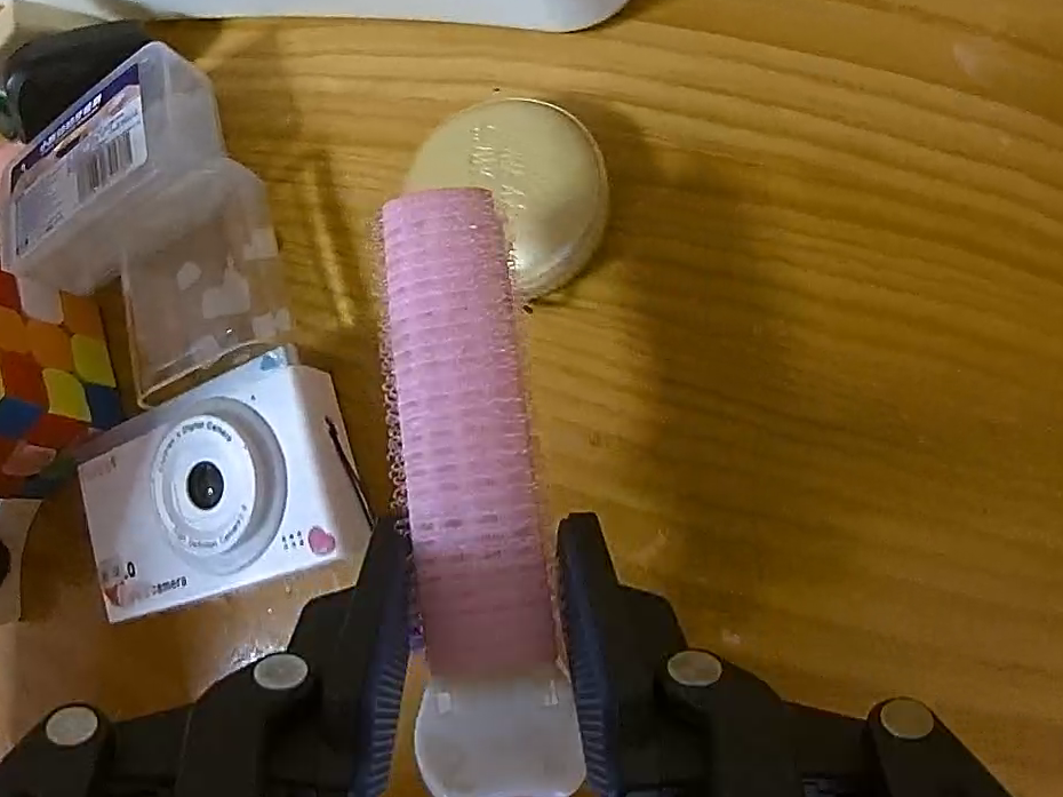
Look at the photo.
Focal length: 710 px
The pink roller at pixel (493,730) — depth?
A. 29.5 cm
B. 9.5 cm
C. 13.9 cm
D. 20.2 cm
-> B
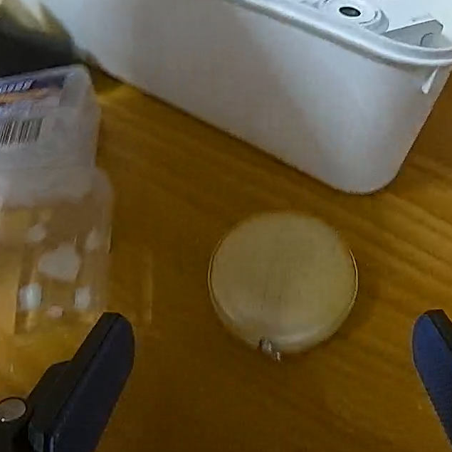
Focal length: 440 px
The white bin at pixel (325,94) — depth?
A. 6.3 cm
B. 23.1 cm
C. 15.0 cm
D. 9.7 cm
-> C
